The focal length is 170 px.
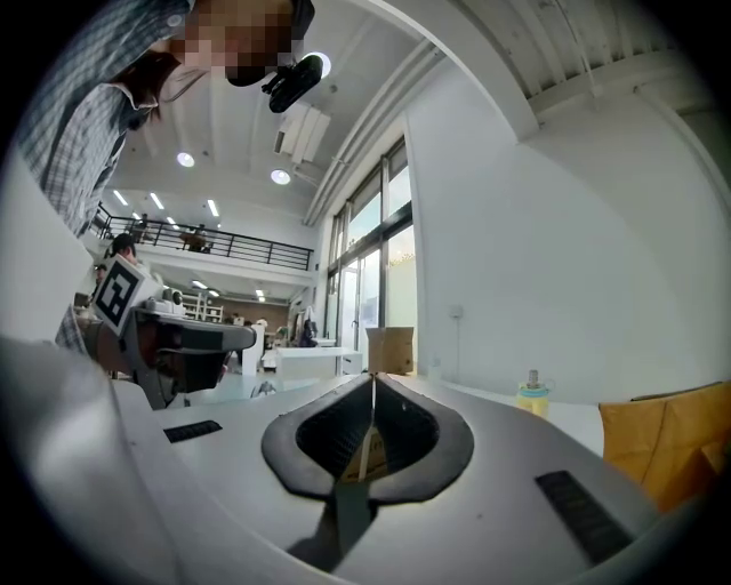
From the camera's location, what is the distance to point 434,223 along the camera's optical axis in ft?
4.75

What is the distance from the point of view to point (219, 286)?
5.58 meters

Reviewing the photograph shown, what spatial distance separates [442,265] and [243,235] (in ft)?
19.33

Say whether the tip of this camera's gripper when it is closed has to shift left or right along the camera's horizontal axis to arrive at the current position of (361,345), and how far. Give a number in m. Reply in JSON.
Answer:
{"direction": "left", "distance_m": 0.142}

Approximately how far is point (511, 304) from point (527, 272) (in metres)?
0.21

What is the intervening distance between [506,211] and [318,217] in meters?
5.66

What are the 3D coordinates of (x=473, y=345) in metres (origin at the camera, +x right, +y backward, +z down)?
(0.689, -1.023, 0.374)

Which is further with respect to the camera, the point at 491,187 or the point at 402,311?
the point at 402,311

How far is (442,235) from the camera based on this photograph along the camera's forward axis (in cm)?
136.2

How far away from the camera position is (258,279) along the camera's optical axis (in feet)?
15.66

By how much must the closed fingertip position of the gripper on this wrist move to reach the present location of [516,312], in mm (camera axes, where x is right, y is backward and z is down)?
(858, -713, 79)

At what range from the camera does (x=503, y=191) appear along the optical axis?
91.6cm

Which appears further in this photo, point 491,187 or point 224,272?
point 224,272

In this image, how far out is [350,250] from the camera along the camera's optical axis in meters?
3.54

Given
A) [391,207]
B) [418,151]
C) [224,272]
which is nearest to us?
[418,151]

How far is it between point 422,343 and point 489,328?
0.58m

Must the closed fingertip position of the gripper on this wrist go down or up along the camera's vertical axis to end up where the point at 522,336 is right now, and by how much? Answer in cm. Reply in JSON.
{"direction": "down", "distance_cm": 21.1}

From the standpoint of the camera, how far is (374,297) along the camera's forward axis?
268.8cm

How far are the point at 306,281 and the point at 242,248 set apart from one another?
2296 mm

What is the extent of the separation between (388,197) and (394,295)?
174.6 centimetres

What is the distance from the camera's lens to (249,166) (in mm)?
4414

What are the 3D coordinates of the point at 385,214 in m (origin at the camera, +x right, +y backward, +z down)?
(0.246, -2.674, -1.239)

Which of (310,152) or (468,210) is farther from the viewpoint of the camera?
(310,152)

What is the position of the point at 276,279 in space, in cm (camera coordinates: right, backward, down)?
(-291.6, -497.8, -32.9)

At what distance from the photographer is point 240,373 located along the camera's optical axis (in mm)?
2774

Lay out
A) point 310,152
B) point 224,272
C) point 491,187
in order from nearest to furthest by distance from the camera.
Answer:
point 491,187, point 310,152, point 224,272

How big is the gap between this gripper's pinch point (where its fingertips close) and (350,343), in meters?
3.27
